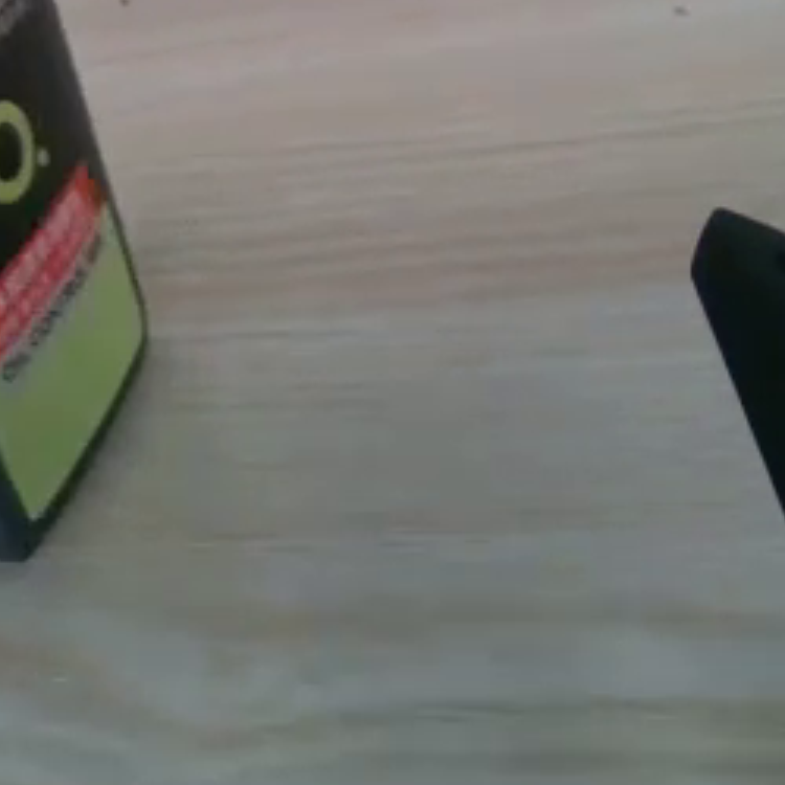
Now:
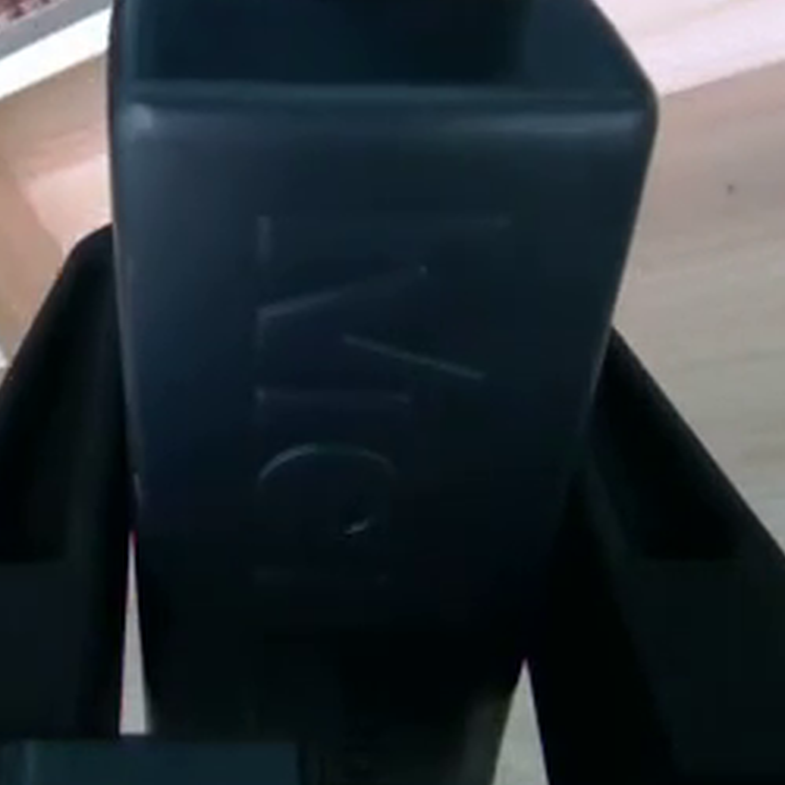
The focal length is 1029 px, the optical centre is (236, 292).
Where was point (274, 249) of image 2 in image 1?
moved
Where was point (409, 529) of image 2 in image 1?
moved
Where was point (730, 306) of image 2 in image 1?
hidden
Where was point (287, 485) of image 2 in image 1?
moved
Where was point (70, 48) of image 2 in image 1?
out of view
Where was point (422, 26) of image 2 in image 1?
on the gripper
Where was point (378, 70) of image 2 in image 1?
on the gripper
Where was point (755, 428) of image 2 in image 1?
out of view
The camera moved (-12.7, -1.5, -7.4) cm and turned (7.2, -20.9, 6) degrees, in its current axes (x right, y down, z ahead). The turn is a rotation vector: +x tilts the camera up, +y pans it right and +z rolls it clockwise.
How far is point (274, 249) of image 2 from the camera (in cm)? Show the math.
Match in image 1: it moved, so can't triangulate
Estimated depth ≈ 6.7 cm
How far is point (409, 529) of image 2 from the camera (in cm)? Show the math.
Match in image 1: it moved, so can't triangulate
Estimated depth ≈ 8.0 cm
